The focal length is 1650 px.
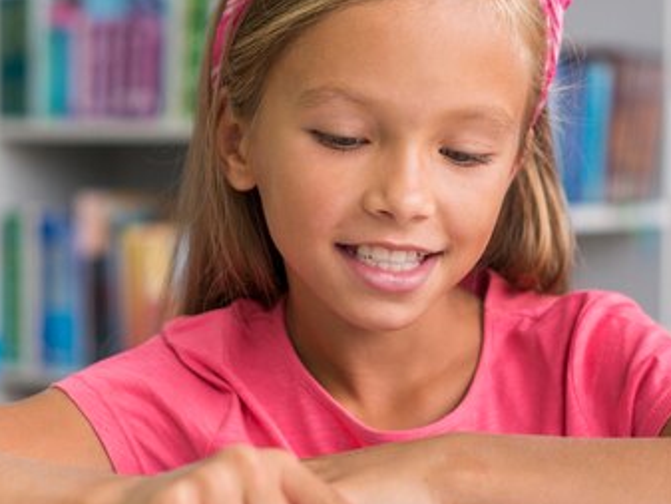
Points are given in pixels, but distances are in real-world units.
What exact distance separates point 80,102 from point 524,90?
1.86 metres

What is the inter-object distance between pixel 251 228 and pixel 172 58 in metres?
1.53

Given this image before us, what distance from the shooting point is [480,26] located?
1128 mm

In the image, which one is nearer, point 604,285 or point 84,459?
point 84,459

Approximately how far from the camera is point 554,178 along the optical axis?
1352 millimetres

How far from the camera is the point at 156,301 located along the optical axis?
283 cm

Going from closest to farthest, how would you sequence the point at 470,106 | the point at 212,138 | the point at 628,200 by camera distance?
the point at 470,106, the point at 212,138, the point at 628,200

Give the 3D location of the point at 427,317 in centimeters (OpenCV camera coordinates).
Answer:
(7, 5, 129)

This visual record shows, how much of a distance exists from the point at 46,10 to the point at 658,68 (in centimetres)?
110

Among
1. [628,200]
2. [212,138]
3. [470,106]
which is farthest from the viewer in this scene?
[628,200]

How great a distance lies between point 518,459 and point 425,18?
322mm

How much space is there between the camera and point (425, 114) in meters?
1.07

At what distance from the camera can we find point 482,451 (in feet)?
3.12

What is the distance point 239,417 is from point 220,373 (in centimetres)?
4

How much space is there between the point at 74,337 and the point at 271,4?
1.84m

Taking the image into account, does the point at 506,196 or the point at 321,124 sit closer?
the point at 321,124

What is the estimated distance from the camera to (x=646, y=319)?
4.08 ft

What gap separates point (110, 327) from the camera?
2907 millimetres

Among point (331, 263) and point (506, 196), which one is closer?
point (331, 263)

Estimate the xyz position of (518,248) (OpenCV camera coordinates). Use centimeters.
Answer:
(15, 0, 134)

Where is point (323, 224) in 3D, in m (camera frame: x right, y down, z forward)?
(-0.01, -0.02, 1.11)

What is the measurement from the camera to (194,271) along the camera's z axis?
135 centimetres

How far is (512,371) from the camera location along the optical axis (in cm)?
129
